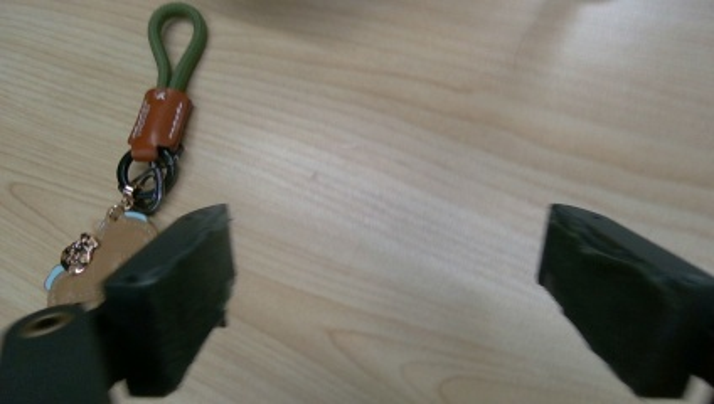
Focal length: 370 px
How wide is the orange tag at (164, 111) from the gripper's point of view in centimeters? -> 2.3 cm.
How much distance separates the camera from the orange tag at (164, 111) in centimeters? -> 18.1 cm.
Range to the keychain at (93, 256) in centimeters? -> 16.7 cm.
